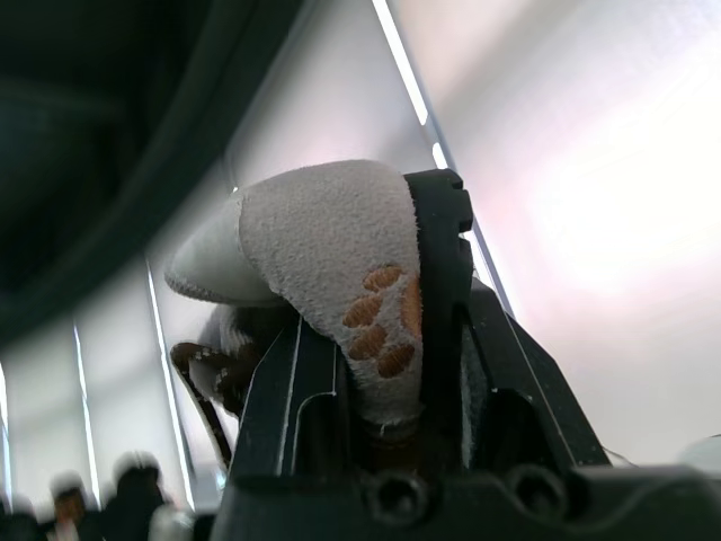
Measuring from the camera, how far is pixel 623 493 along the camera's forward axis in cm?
4.5

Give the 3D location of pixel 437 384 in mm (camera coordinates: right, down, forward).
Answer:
(12, 18, 72)

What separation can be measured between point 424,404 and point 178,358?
0.164ft

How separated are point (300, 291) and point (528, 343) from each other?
0.037 m

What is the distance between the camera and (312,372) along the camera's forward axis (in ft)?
0.208

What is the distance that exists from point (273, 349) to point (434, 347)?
26 mm

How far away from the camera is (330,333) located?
0.221 ft

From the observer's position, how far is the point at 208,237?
7.7 cm

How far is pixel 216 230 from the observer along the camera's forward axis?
0.076 m

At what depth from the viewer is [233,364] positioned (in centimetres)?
8.0

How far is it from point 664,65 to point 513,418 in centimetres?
109.3

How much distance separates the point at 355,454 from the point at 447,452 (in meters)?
0.016

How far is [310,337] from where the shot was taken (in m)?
0.069

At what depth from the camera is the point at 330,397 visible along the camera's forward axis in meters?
0.061

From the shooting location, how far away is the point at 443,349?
7.1cm

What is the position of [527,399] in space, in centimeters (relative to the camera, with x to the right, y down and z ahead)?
(2.3, 1.8, 6.1)

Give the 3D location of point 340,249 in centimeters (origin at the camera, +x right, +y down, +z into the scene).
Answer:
(-0.3, -0.4, 6.8)
